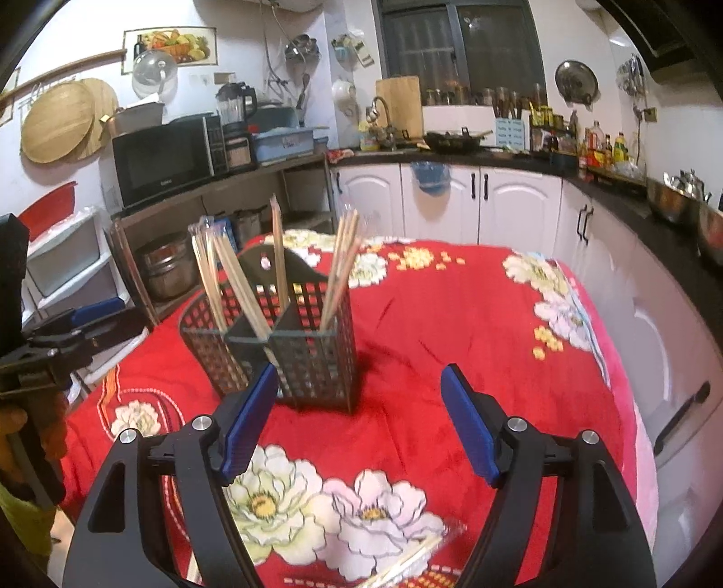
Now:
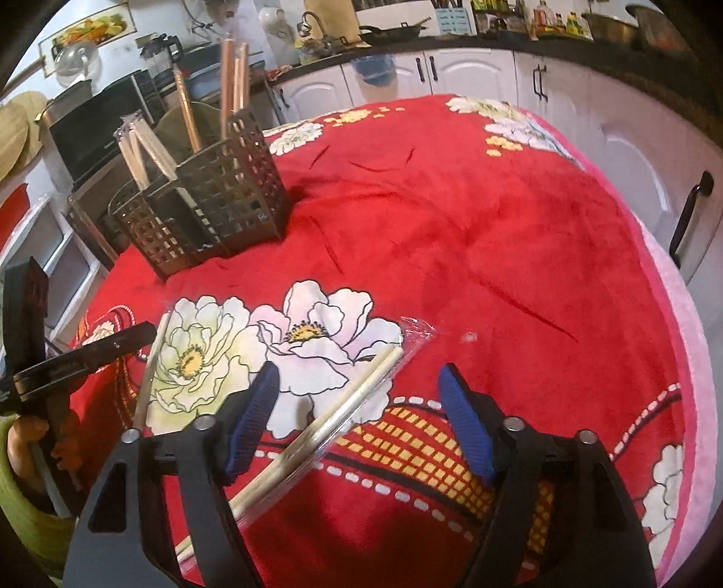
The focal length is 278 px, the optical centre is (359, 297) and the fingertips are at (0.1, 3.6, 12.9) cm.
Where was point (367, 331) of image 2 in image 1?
[420, 521]
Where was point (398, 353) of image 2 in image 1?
[440, 541]
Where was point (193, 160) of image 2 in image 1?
[288, 337]
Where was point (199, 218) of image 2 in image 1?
[277, 375]
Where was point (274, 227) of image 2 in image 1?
[348, 404]
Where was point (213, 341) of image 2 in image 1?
[287, 495]
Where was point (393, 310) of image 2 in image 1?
[440, 508]
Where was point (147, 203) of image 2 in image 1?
[226, 343]
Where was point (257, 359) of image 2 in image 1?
[332, 524]
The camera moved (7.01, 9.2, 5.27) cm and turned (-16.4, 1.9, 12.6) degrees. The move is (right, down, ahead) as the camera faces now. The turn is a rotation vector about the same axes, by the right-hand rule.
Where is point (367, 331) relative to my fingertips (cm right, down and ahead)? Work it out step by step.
In image 1: (420, 521)
Lens distortion: too large to triangulate
Estimated depth ≈ 15.6 cm
Right of the camera = (x − centre x) × depth ÷ focal length = (367 − 359) × 15.6 ÷ 278 = 0.4 cm
Down from the camera = (y − centre y) × depth ÷ focal length = (331 − 297) × 15.6 ÷ 278 = 1.9 cm
Offset = (right, down, depth) − fingertips = (0.4, 1.9, 15.6) − (0.1, 3.6, 12.9) = (0.3, -1.7, 2.7) cm
Between the fingers? no
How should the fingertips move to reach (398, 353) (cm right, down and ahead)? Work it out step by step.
In image 1: (440, 541)
Lens distortion: too large to triangulate
Estimated depth ≈ 14.1 cm
Right of the camera = (x − centre x) × depth ÷ focal length = (398 − 359) × 14.1 ÷ 278 = 2.0 cm
Down from the camera = (y − centre y) × depth ÷ focal length = (353 − 297) × 14.1 ÷ 278 = 2.8 cm
Offset = (right, down, depth) − fingertips = (2.0, 2.8, 14.1) − (0.1, 3.6, 12.9) = (1.9, -0.8, 1.2) cm
Between the fingers? maybe
